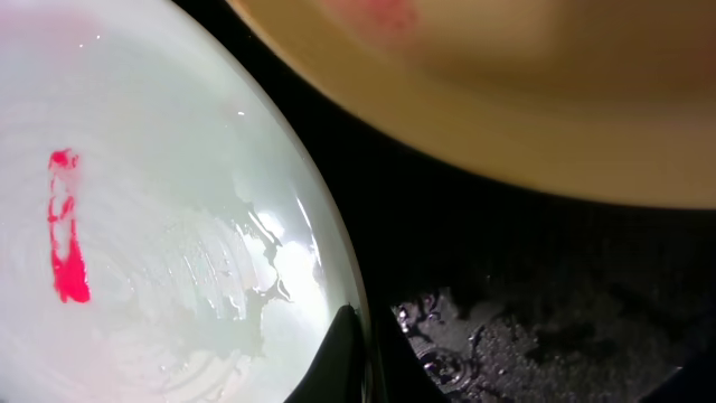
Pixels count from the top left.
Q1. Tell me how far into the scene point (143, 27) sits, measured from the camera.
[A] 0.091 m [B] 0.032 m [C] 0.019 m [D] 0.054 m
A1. A

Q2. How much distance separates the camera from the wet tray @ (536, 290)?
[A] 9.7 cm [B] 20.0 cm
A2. A

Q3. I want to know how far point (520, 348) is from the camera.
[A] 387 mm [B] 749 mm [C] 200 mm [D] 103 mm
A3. D

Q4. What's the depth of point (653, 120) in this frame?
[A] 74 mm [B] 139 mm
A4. A

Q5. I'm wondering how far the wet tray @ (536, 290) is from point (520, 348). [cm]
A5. 1.9 cm

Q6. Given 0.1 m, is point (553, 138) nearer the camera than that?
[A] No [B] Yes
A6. B

